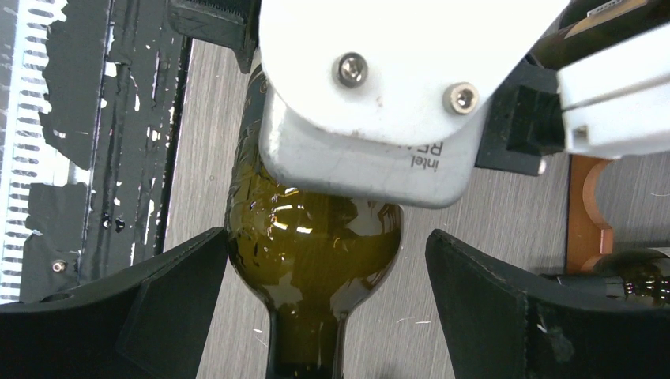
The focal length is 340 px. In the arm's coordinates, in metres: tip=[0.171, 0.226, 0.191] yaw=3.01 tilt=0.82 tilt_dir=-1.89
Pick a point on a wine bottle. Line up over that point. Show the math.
Wine bottle: at (312, 245)
Spot straight below the gripper: (323, 235)
Error right in the image ≈ -0.011 m
Error up in the image ≈ 0.005 m (as if seen from straight overhead; perspective puts the point's pixel below the landing spot)
Image right, in the arm's axes = (cos(yaw), sin(yaw)) = (cos(3.01), sin(3.01)) = (-0.991, 0.131)
Image up, in the arm's axes = (-sin(yaw), cos(yaw)) = (-0.131, -0.991)
Move = error right · image right + error up · image up = -0.011 · (-0.991, 0.131) + 0.005 · (-0.131, -0.991) = (0.010, -0.006) m
New position = tip + move = (0.171, 0.226) + (0.010, -0.006) = (0.181, 0.220) m
Distance to move = √(0.010² + (-0.006)²) = 0.012 m
Lined up before the move (within 0.02 m)? 0.012 < 0.02, so yes
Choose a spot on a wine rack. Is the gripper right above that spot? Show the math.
Wine rack: at (586, 214)
Spot straight below the gripper: (323, 235)
Error right in the image ≈ 0.301 m
Error up in the image ≈ -0.017 m (as if seen from straight overhead; perspective puts the point's pixel above the landing spot)
Image right, in the arm's axes = (cos(yaw), sin(yaw)) = (cos(3.01), sin(3.01)) = (-0.991, 0.131)
Image up, in the arm's axes = (-sin(yaw), cos(yaw)) = (-0.131, -0.991)
Move = error right · image right + error up · image up = 0.301 · (-0.991, 0.131) + (-0.017) · (-0.131, -0.991) = (-0.296, 0.056) m
New position = tip + move = (0.171, 0.226) + (-0.296, 0.056) = (-0.125, 0.282) m
Distance to move = √((-0.296)² + 0.056²) = 0.301 m
Lined up (within 0.02 m)? 0.301 ≥ 0.02, so no
